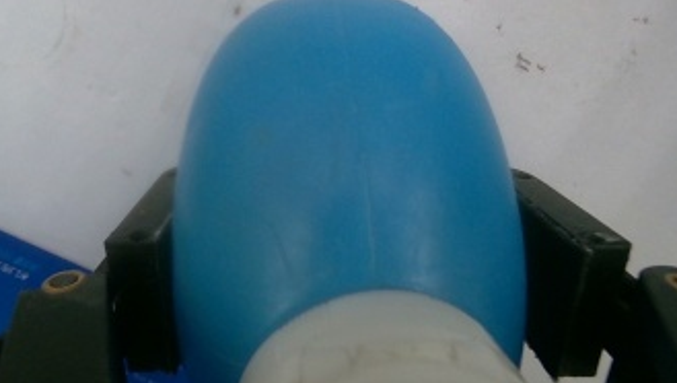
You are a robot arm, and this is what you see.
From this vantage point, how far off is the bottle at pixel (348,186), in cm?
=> 6.9
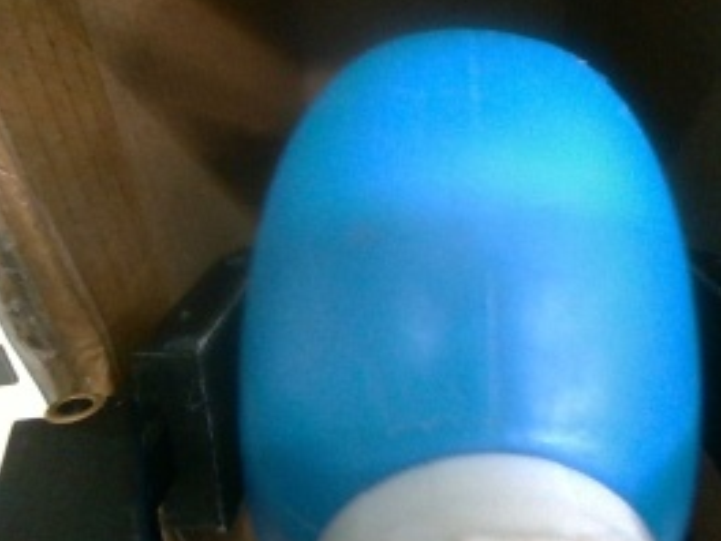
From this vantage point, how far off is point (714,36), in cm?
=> 9.9
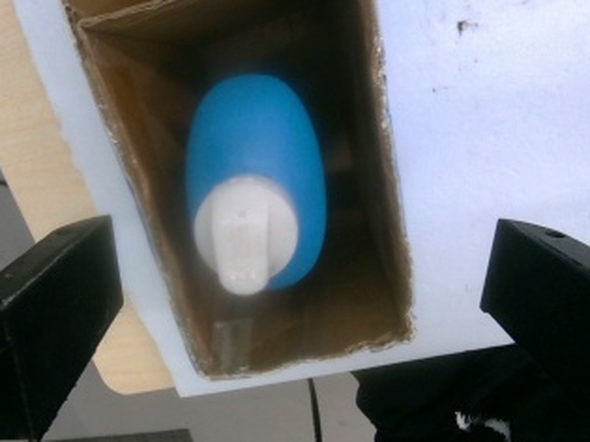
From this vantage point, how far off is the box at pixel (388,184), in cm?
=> 15.4
